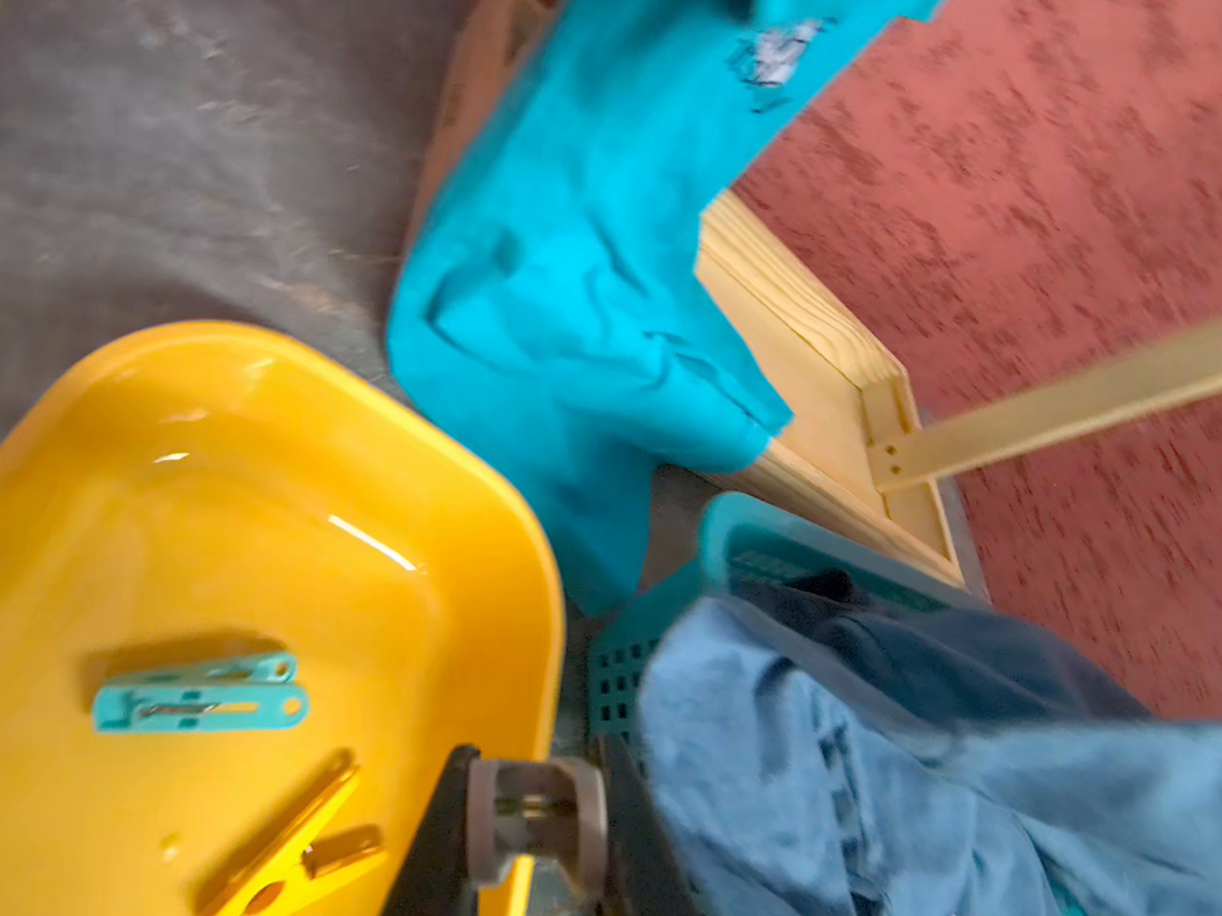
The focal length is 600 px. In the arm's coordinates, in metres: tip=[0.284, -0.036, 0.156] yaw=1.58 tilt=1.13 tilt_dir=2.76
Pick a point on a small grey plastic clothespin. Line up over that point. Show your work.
Small grey plastic clothespin: pixel (536, 814)
Going straight down, the gripper lands at: (257, 784)
Gap right in the picture ≈ -0.012 m (as if seen from straight overhead; perspective puts the point's pixel right of the landing spot)
Gap up in the picture ≈ -0.006 m
Picture right, in the arm's axes = (cos(yaw), sin(yaw)) = (cos(1.58), sin(1.58)) = (-0.009, 1.000)
Picture up, in the arm's axes = (-sin(yaw), cos(yaw)) = (-1.000, -0.009)
Move = gap right × picture right + gap up × picture up = -0.012 × (-0.009, 1.000) + (-0.006) × (-1.000, -0.009) = (0.006, -0.012) m
Goal = tip + move = (0.284, -0.036) + (0.006, -0.012) = (0.290, -0.048) m
Length of the move = √(0.006² + (-0.012)²) = 0.013 m
Lined up already (within 0.02 m)? 0.013 < 0.02, so yes
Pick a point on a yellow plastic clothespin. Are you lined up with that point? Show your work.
Yellow plastic clothespin: pixel (289, 863)
Going straight down, the gripper lands at: (257, 784)
Gap right in the picture ≈ 0.012 m
Gap up in the picture ≈ -0.020 m
Picture right, in the arm's axes = (cos(yaw), sin(yaw)) = (cos(1.58), sin(1.58)) = (-0.009, 1.000)
Picture up, in the arm's axes = (-sin(yaw), cos(yaw)) = (-1.000, -0.009)
Move = gap right × picture right + gap up × picture up = 0.012 × (-0.009, 1.000) + (-0.020) × (-1.000, -0.009) = (0.020, 0.012) m
Goal = tip + move = (0.284, -0.036) + (0.020, 0.012) = (0.304, -0.024) m
Length of the move = √(0.020² + 0.012²) = 0.023 m
Lined up (within 0.02 m)? 0.023 ≥ 0.02, so no
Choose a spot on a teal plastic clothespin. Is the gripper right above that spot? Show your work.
Teal plastic clothespin: pixel (199, 701)
Going straight down, the gripper lands at: (257, 784)
Gap right in the picture ≈ -0.025 m
Gap up in the picture ≈ 0.019 m
Picture right, in the arm's axes = (cos(yaw), sin(yaw)) = (cos(1.58), sin(1.58)) = (-0.009, 1.000)
Picture up, in the arm's axes = (-sin(yaw), cos(yaw)) = (-1.000, -0.009)
Move = gap right × picture right + gap up × picture up = -0.025 × (-0.009, 1.000) + 0.019 × (-1.000, -0.009) = (-0.019, -0.025) m
Goal = tip + move = (0.284, -0.036) + (-0.019, -0.025) = (0.265, -0.061) m
Length of the move = √((-0.019)² + (-0.025)²) = 0.031 m
Lined up (within 0.02 m)? 0.031 ≥ 0.02, so no
